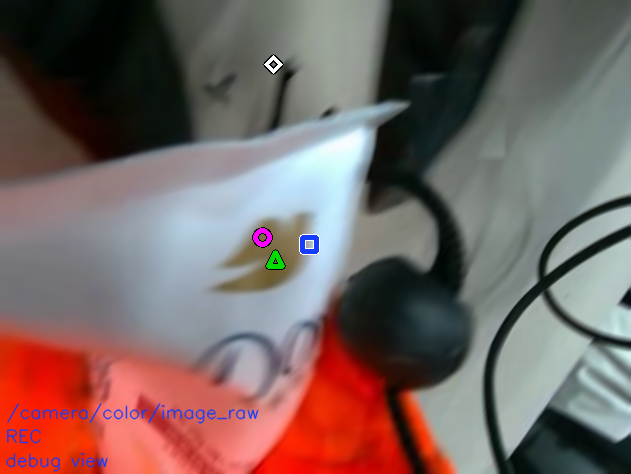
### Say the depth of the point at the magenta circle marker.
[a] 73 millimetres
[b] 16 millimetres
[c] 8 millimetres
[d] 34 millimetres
a

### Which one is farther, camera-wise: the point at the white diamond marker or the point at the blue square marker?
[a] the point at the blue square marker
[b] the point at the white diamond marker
b

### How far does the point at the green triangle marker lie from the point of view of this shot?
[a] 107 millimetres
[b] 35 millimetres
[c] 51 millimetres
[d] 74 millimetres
d

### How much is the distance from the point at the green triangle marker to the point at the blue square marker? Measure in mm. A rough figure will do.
7 millimetres

